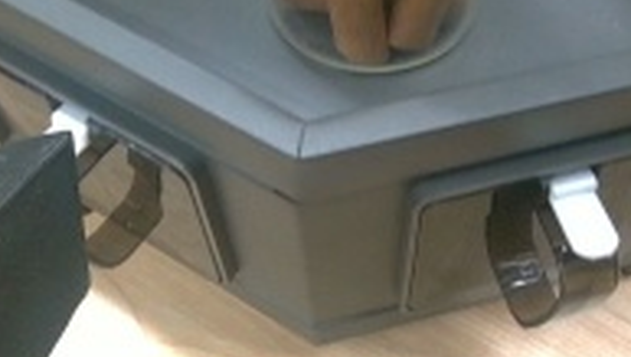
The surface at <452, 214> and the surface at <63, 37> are 10.2 centimetres apart.
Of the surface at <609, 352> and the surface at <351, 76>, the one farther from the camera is the surface at <609, 352>.
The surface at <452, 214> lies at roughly 17.6 centimetres from the camera.
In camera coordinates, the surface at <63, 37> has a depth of 16.5 centimetres.
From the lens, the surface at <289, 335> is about 27.5 centimetres away.
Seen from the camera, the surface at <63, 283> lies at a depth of 9.0 centimetres.
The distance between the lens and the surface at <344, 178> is 15.3 centimetres.
